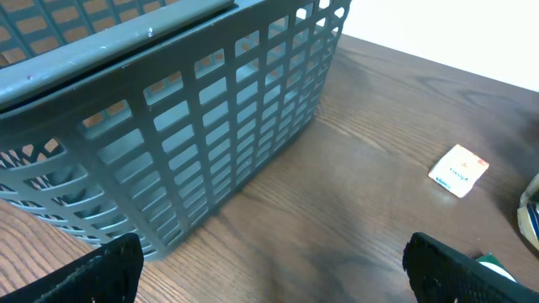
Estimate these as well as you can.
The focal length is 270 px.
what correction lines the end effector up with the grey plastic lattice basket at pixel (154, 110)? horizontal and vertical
Shift it 70 mm left and 22 mm up.
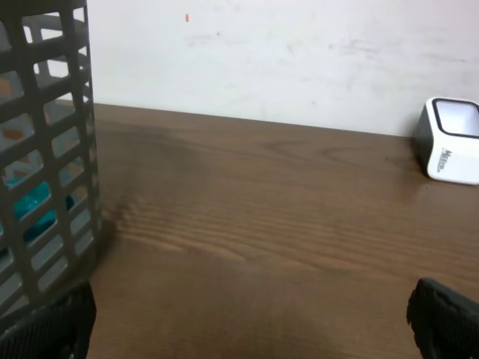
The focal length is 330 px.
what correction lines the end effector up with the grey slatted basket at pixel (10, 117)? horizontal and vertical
Shift it 120 mm left and 29 mm up.
